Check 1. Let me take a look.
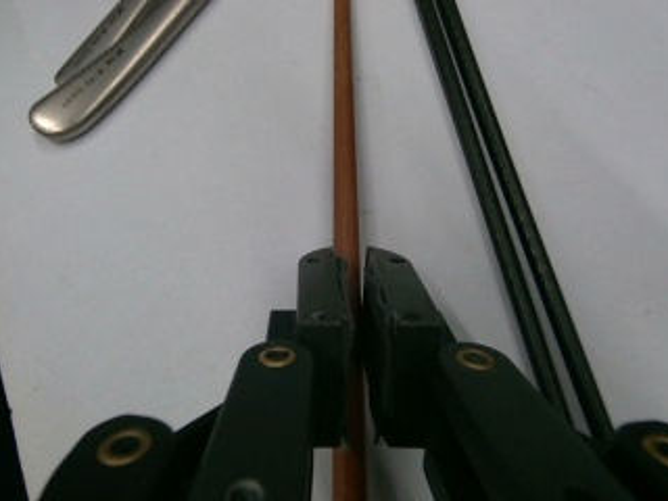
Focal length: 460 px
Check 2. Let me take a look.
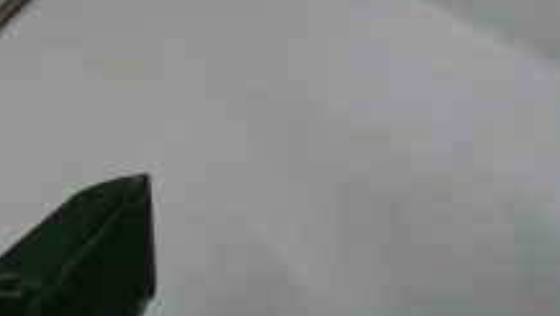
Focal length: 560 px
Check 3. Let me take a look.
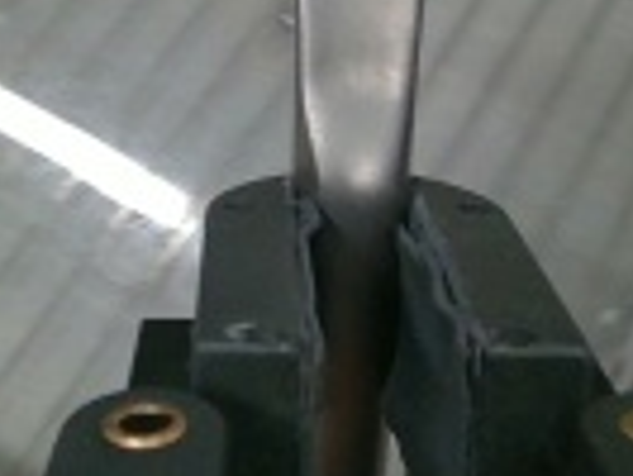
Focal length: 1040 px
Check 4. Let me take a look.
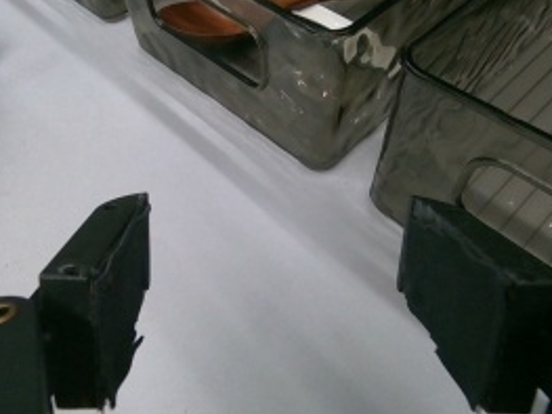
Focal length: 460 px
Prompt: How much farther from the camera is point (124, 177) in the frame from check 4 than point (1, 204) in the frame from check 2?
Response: 4.8 centimetres.

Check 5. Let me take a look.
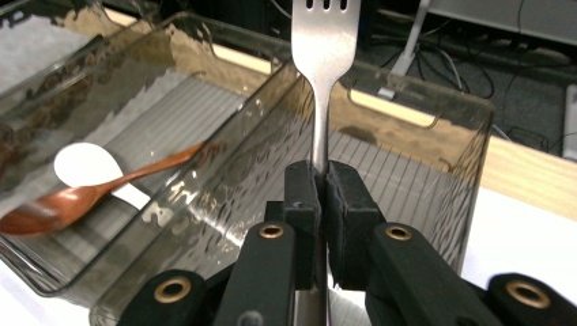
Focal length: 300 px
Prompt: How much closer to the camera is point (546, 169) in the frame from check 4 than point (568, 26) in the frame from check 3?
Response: 6.8 centimetres.

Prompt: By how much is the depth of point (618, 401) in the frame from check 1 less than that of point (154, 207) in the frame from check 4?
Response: 10.1 centimetres.

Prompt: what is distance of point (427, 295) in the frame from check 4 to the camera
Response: Approximately 9.2 centimetres.

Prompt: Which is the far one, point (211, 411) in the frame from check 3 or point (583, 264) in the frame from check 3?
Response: Point (583, 264) in the frame from check 3.

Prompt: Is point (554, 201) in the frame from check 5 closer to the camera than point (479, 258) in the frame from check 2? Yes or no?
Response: No.

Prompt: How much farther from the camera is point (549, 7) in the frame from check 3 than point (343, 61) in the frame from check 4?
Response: 3.4 centimetres.

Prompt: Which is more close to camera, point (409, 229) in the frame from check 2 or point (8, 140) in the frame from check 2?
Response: Point (409, 229) in the frame from check 2.

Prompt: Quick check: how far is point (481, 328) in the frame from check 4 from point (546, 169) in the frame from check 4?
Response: Approximately 7.1 centimetres.

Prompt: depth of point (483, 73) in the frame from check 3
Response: Approximately 19.0 centimetres.

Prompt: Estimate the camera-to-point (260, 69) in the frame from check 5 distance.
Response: Approximately 32.7 centimetres.

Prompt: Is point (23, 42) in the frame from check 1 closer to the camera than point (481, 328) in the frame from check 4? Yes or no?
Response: No.

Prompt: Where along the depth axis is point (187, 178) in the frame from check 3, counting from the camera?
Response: Approximately 17.5 centimetres.

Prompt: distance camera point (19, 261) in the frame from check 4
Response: Approximately 19.2 centimetres.

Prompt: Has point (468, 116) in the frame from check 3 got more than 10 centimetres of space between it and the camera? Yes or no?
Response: Yes.

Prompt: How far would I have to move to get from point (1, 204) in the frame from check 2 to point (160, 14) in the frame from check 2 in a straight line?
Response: Approximately 9.3 centimetres.

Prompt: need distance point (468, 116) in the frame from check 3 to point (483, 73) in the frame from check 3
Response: Approximately 0.9 centimetres.

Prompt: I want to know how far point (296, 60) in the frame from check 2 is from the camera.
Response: Approximately 19.2 centimetres.

